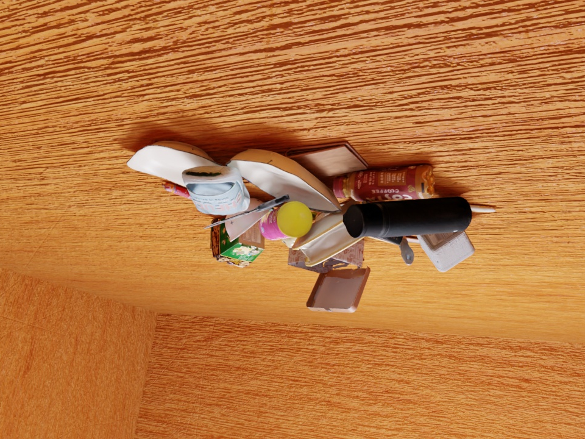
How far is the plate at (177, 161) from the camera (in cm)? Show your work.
Edges: (127, 162), (217, 164)
Physical size parallel to the image plane ≈ 16.7 cm
Apparent size = √((217 - 127)² + (164 - 162)²) = 90 px
Focal length ≈ 560 px
Depth = focal length · physical size / apparent size = 560 · 16.7 / 90 = 103.9 cm
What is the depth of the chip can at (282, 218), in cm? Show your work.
Edges: (259, 222), (312, 222)
Physical size parallel to the image plane ≈ 11.2 cm
Apparent size = 312 - 259 = 53 px
Depth = focal length · physical size / apparent size = 560 · 11.2 / 53 = 118.3 cm
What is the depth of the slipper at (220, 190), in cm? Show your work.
Edges: (187, 190), (247, 190)
Physical size parallel to the image plane ≈ 11.2 cm
Apparent size = 247 - 187 = 60 px
Depth = focal length · physical size / apparent size = 560 · 11.2 / 60 = 104.5 cm
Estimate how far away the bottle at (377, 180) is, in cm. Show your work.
Edges: (332, 189), (434, 180)
Physical size parallel to the image plane ≈ 18.1 cm
Apparent size = √((434 - 332)² + (189 - 180)²) = 102 px
Depth = focal length · physical size / apparent size = 560 · 18.1 / 102 = 99.4 cm
